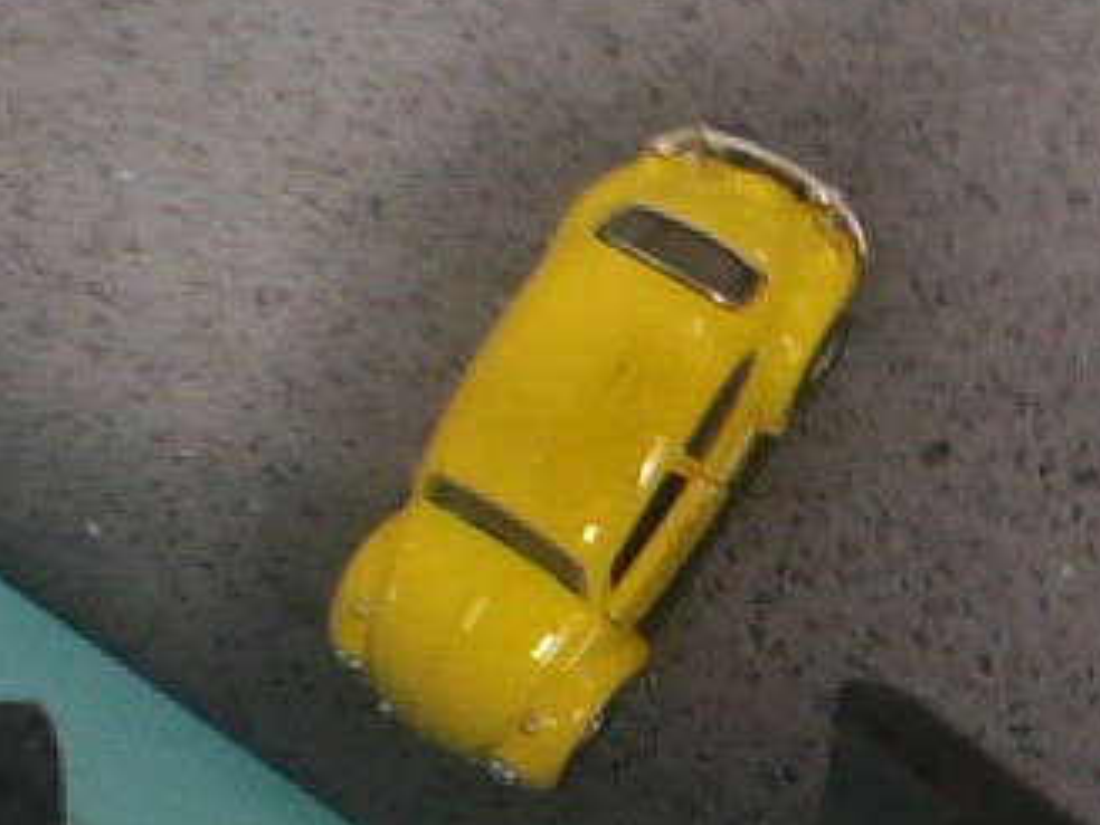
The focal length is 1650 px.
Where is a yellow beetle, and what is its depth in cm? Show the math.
Location: (672, 323)
Endpoints: (420, 733), (778, 158)
Apparent size = √((778 - 420)² + (733 - 158)²) = 677 px
Physical size ≈ 10.4 cm
Distance = focal length · physical size / apparent size = 1650 · 10.4 / 677 = 25.3 cm
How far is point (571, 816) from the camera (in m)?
0.264
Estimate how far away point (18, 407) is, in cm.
30.6
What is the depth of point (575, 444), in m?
0.233
